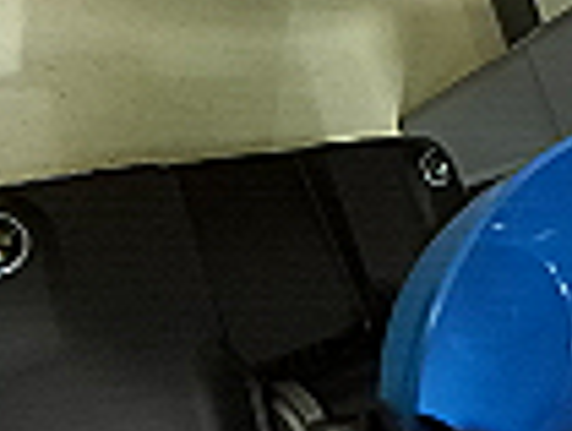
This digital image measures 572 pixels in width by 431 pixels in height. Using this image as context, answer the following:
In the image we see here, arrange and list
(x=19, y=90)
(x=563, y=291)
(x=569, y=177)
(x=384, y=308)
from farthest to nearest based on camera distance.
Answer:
(x=19, y=90)
(x=384, y=308)
(x=563, y=291)
(x=569, y=177)

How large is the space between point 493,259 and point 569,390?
0.064 meters

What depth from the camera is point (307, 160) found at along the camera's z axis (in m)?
0.634

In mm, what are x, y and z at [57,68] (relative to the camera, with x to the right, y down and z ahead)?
(-354, -229, 782)

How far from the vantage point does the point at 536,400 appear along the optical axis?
0.192 m

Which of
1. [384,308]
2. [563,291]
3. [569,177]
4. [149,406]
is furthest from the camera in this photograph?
[384,308]

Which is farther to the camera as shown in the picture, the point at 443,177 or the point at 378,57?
the point at 378,57

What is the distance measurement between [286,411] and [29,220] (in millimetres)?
278

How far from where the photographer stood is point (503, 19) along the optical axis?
130.5 centimetres

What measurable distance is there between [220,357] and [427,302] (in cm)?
36.2

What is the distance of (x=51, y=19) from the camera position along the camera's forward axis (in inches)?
31.22

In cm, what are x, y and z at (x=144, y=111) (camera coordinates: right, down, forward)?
(-23.4, -17.2, 83.1)

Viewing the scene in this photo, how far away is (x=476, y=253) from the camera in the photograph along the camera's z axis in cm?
18.4

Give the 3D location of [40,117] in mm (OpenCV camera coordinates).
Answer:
(-365, -147, 755)

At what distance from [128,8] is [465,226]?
2.831 feet

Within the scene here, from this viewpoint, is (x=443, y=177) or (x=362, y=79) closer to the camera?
(x=443, y=177)

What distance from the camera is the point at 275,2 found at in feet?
3.251

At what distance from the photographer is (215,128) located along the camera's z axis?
88.3cm

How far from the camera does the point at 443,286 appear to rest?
13.0cm

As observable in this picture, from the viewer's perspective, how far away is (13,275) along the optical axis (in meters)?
0.432

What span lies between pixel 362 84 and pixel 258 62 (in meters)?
0.244

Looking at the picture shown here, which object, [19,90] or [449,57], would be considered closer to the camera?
[19,90]

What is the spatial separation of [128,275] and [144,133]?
0.414 m
